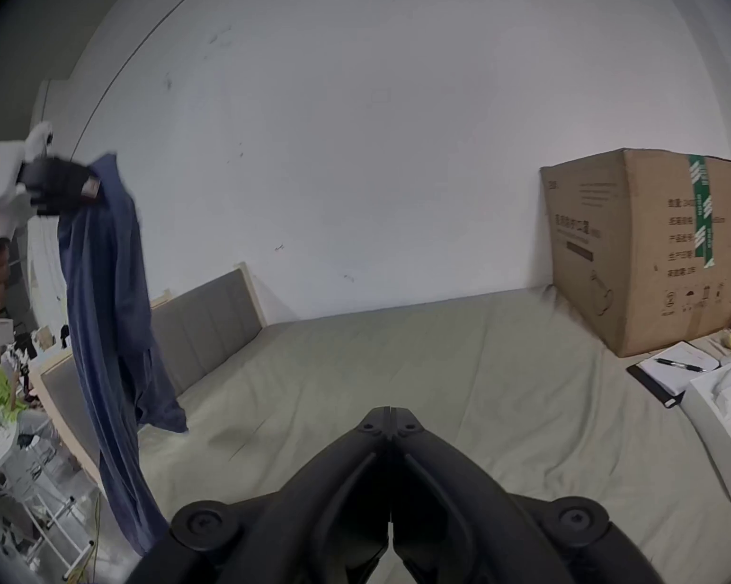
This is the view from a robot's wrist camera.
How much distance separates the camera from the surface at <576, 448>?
Somewhere near 30.9 cm.
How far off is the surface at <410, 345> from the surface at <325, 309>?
About 63.4 cm, straight-line.
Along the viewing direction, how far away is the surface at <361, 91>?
Its depth is about 96.2 cm.
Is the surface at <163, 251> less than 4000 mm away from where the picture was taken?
yes
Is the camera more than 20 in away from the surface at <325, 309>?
yes
